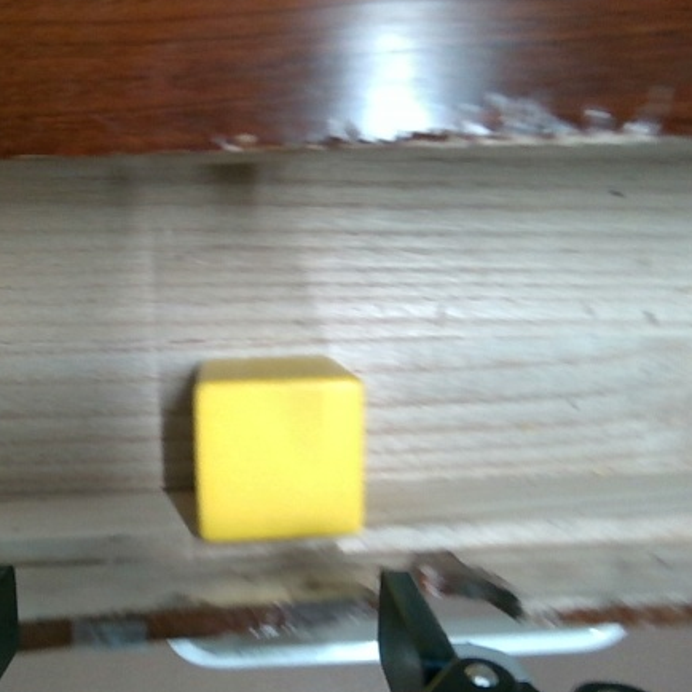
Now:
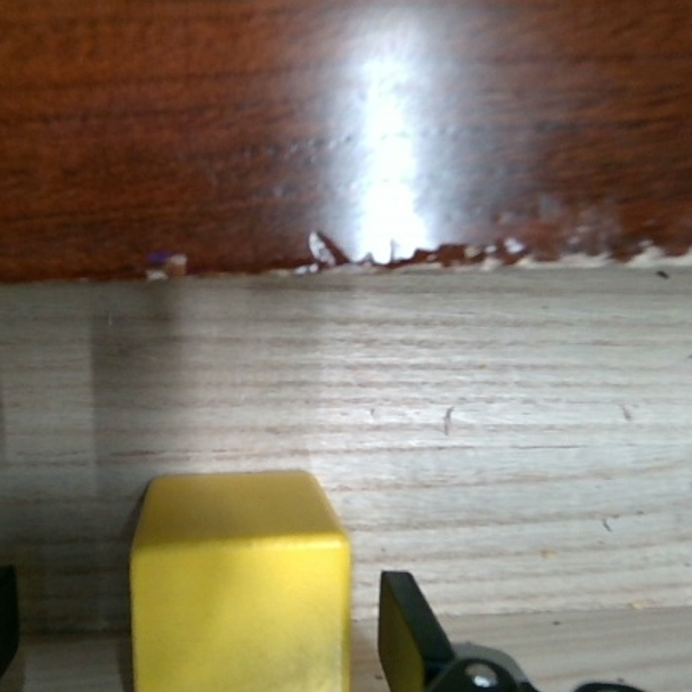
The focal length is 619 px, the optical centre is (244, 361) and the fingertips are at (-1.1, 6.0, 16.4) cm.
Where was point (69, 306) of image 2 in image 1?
[136, 220]
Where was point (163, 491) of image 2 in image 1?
[212, 365]
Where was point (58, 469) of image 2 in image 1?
[125, 354]
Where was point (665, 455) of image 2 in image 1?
[621, 345]
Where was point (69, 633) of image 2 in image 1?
[133, 490]
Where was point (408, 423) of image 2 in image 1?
[409, 317]
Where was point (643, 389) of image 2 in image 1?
[601, 289]
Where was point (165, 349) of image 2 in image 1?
[211, 255]
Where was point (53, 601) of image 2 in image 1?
[120, 464]
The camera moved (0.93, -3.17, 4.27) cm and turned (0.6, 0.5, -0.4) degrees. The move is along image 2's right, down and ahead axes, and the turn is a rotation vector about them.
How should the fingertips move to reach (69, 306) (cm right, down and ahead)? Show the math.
Same point in image 1: (136, 220)
Lens distortion: small
With the camera's turn undone = (136, 220) rotated by (-0.6, -0.5, 0.4) degrees = (132, 226)
Disparity in y = 226 - 306 = -80 px
Pixels from centre = 226 - 361 = -135 px
Depth = (focal length × move down - pixels from centre × move ahead) / disparity = (619 × (-3.17) - (-135) × 4.27) / (-80) = (-1962.23 - (-576.45)) / (-80) = -1385.78 / (-80) = 17.3 cm
Right of the camera = (x - centre x) × depth / focal length = (69 - 244) × 17.3 / 619 = -4.9 cm
Down from the camera = (y - centre y) × depth / focal length = (306 - 361) × 17.3 / 619 = -1.5 cm
From the fingertips = (right, down, depth) - fingertips = (-4.9, -1.5, 17.3) - (-1.1, 6.0, 16.4) = (-3.8, -7.5, 0.9) cm
Between the fingers? no
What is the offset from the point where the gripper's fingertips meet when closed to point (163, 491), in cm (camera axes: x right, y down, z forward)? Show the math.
Same point in image 1: (212, 365)
Lens distortion: small
With the camera's turn undone = (212, 365) rotated by (-0.6, -0.5, 0.4) degrees = (207, 371)
Disparity in y = 371 - 491 = -120 px
Pixels from centre = 371 - 361 = 10 px
Depth = (focal length × move down - pixels from centre × move ahead) / disparity = (619 × (-3.17) - 10 × 4.27) / (-120) = (-1962.23 - 42.7) / (-120) = -2004.93 / (-120) = 16.7 cm
Right of the camera = (x - centre x) × depth / focal length = (163 - 244) × 16.7 / 619 = -2.2 cm
Down from the camera = (y - centre y) × depth / focal length = (491 - 361) × 16.7 / 619 = 3.5 cm
From the fingertips = (right, down, depth) - fingertips = (-2.2, 3.5, 16.7) - (-1.1, 6.0, 16.4) = (-1.1, -2.5, 0.3) cm
Between the fingers? no
